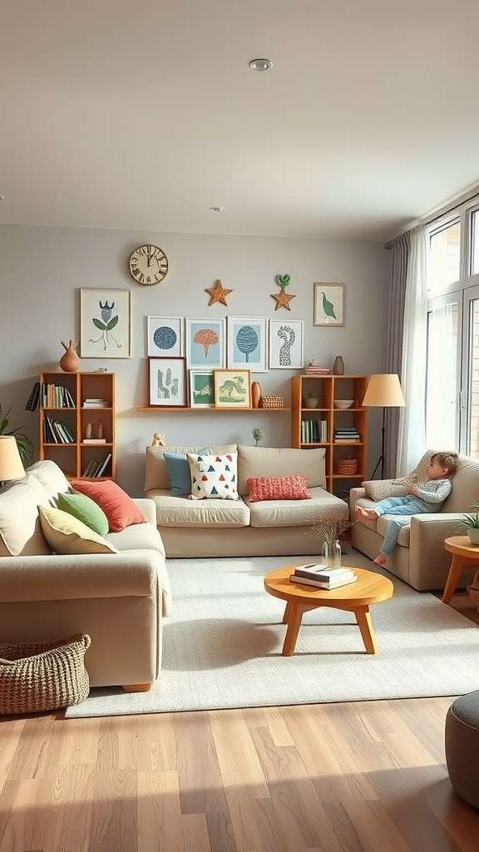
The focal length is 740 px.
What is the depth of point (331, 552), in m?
4.016
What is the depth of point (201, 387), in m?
6.953
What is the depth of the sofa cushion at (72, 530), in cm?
349.4
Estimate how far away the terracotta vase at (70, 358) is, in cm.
653.5
